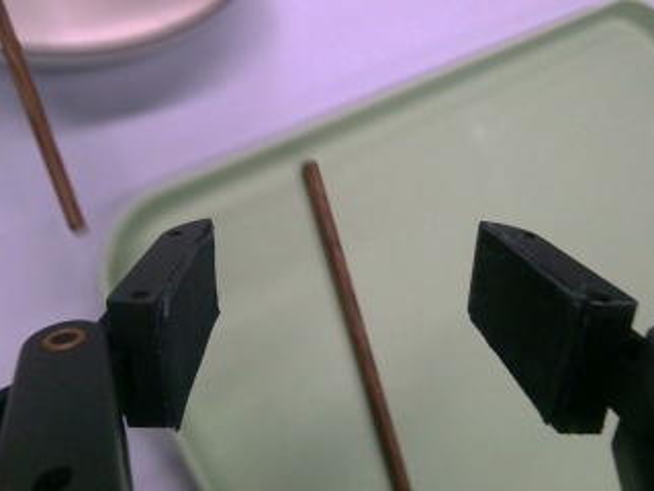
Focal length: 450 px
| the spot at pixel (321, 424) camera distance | 15.5cm. |
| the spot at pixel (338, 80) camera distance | 21.5cm. |
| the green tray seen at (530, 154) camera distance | 23.5cm. |
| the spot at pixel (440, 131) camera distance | 22.0cm. |
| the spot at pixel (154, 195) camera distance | 15.4cm. |
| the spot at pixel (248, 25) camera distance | 20.9cm. |
